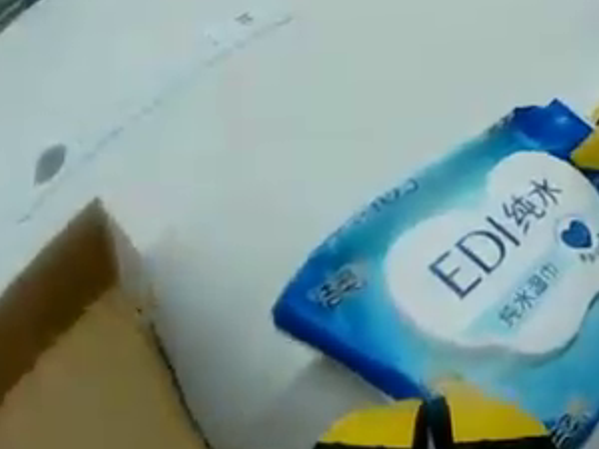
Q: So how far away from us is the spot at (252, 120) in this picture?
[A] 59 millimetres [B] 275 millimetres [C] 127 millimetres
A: B
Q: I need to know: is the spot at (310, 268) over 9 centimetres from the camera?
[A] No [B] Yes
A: B
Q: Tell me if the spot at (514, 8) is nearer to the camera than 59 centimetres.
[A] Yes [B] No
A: A
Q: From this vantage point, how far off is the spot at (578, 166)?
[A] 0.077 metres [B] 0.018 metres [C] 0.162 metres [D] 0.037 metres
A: C
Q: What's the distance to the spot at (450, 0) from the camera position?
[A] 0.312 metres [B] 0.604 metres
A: A
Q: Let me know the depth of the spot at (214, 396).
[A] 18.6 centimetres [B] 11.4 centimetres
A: A
